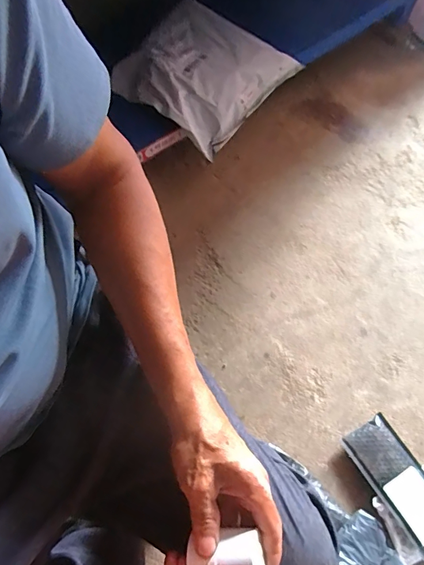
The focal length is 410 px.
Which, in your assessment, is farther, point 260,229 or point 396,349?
point 260,229

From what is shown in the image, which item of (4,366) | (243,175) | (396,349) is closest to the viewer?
(4,366)

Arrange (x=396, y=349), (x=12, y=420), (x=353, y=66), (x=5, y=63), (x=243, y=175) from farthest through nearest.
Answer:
(x=353, y=66)
(x=243, y=175)
(x=396, y=349)
(x=12, y=420)
(x=5, y=63)

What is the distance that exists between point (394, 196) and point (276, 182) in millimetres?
320

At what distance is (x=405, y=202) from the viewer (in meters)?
1.121

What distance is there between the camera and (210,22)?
1.095 meters

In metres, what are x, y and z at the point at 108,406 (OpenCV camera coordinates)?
(-0.110, 0.132, 0.426)

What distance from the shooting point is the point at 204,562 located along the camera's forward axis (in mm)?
323

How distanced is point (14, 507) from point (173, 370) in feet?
0.682

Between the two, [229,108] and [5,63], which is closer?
[5,63]

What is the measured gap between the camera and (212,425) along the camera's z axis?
0.343 metres

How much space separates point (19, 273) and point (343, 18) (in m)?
1.365

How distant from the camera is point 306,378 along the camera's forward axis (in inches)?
34.82

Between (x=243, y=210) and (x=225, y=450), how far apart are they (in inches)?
31.55

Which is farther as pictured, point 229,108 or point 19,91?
point 229,108

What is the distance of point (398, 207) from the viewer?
3.633 ft

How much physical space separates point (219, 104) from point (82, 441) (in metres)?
0.855

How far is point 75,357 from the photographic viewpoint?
0.434 m

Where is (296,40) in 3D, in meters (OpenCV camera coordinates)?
(0.280, -0.803, 1.423)

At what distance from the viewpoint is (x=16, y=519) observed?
368mm

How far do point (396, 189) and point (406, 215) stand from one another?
0.089 m

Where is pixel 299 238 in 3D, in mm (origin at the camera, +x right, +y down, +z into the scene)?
(220, -107, 1041)

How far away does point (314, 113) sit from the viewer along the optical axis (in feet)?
4.165
